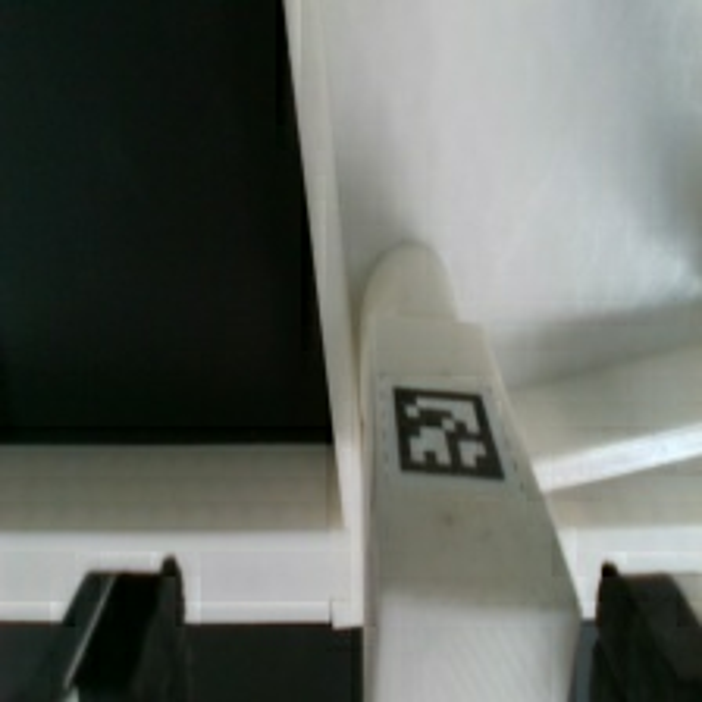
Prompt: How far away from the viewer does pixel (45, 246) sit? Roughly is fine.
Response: 166 millimeters

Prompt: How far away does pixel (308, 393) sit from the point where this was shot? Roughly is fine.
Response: 178 millimeters

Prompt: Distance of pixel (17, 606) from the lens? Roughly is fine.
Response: 163 millimeters

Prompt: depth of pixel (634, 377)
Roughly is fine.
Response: 162 millimeters

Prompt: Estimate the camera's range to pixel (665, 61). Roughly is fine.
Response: 148 millimeters

